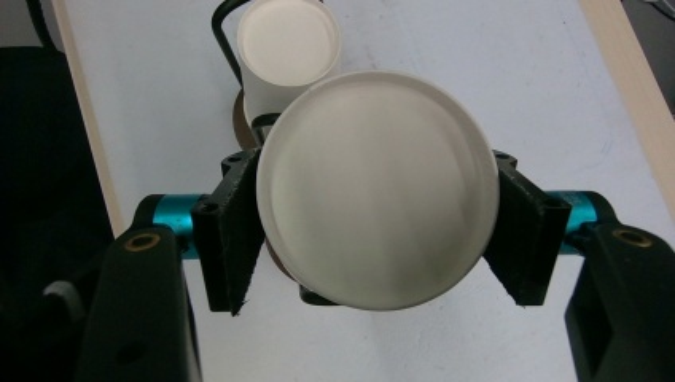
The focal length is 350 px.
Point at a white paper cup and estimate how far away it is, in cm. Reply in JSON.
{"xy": [288, 31], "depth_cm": 17.9}
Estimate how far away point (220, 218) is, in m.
0.076
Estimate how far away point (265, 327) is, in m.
0.297
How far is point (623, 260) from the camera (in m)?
0.064
